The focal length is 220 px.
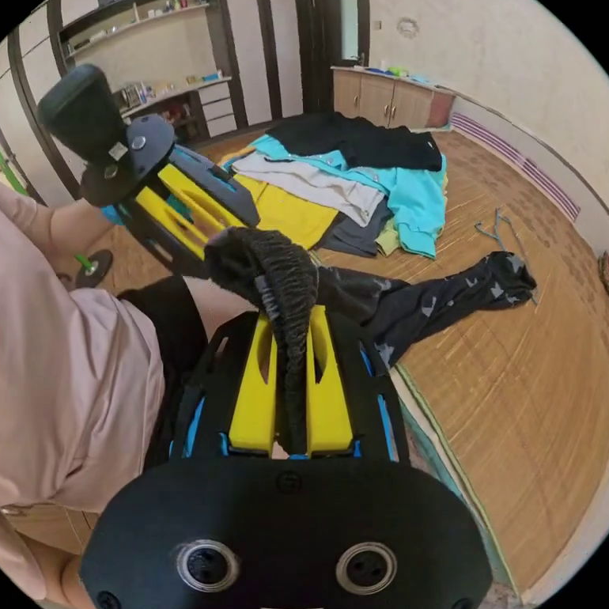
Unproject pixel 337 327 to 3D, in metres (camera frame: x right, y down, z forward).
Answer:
(0.015, 0.010, 0.100)

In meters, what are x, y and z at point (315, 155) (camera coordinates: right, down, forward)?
(0.039, -0.453, 0.594)

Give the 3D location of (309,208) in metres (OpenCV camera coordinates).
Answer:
(0.015, -0.238, 0.527)

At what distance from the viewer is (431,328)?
0.397 meters

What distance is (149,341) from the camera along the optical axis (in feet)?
0.913

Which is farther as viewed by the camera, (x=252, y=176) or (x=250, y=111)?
(x=250, y=111)

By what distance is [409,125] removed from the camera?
1.237 metres

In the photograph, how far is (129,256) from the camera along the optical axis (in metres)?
1.248

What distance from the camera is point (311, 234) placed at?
19.81 inches

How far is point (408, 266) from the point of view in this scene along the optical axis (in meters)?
0.480

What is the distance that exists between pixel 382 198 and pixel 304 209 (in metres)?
0.222

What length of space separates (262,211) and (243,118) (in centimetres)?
259.2

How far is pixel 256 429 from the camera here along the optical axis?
6.0cm

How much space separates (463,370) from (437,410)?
4.03 inches

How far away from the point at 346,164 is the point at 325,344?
63.1 cm

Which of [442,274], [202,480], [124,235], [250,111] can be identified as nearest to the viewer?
[202,480]

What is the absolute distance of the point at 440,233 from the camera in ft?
1.775

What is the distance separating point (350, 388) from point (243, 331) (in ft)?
0.167

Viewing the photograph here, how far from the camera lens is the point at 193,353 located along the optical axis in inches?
13.55

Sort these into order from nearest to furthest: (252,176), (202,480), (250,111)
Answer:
(202,480)
(252,176)
(250,111)

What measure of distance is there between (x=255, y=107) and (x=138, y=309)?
2948 millimetres

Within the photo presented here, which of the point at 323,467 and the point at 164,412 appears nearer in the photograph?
the point at 323,467

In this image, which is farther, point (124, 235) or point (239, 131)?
point (239, 131)
